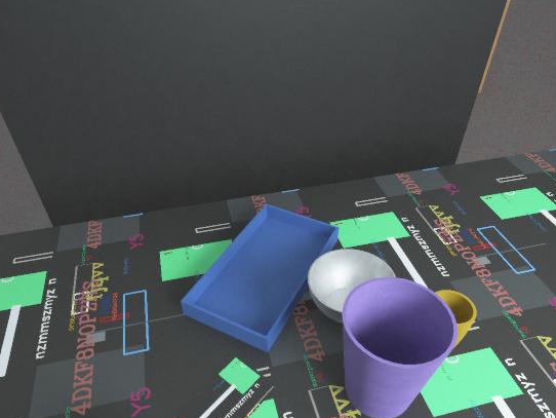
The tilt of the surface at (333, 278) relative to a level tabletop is 53 degrees.
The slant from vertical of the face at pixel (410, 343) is 7 degrees.
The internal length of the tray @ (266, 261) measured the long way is 0.192 m.
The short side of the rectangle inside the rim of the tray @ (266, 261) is 0.103 m.
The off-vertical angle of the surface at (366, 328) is 7 degrees.
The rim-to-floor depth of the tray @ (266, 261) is 0.020 m.
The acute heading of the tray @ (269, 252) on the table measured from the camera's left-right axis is 63 degrees.
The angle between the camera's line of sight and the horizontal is 38 degrees.
